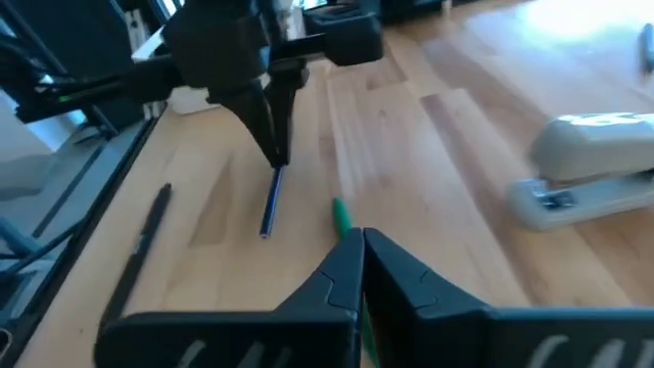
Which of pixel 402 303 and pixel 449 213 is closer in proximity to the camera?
pixel 402 303

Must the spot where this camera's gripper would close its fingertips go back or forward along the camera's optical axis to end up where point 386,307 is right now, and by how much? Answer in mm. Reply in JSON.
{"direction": "back", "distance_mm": 35}

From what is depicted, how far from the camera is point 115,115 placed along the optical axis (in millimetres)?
2416

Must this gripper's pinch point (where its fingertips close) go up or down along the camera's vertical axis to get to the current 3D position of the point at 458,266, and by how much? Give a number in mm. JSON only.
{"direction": "down", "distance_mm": 29}

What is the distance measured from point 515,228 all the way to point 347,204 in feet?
0.36

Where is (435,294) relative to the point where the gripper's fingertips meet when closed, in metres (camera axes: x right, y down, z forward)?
(0.009, 0.003, -0.046)

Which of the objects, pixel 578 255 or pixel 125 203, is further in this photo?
pixel 125 203

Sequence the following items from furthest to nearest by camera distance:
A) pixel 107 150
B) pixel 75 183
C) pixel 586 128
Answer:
pixel 107 150 > pixel 75 183 > pixel 586 128

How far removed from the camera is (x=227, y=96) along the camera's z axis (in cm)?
22.6

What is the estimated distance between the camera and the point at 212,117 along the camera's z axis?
0.41 meters

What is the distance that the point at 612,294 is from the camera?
0.16 meters

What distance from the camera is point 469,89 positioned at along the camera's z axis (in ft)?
1.05

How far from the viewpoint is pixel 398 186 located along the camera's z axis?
0.819 feet

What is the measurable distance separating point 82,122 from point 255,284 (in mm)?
3145

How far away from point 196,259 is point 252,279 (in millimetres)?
54

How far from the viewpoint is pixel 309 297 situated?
62mm

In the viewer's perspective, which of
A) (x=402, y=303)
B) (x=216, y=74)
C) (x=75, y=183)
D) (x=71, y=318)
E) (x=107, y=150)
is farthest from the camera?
(x=107, y=150)

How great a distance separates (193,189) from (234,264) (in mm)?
108

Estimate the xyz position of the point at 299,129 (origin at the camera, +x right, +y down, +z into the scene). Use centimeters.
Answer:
(-3.4, -5.6, 33.8)

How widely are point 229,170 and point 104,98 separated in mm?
373

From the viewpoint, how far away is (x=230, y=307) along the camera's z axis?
0.680 feet

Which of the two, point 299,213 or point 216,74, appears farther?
point 299,213

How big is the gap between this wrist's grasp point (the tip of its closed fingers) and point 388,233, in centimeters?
11.5

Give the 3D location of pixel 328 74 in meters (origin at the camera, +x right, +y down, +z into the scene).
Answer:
(-0.006, -0.139, 0.416)

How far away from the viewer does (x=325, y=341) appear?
0.04 metres

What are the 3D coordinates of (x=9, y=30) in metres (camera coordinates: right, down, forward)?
(-2.020, -0.964, 2.061)

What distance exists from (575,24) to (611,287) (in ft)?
1.08
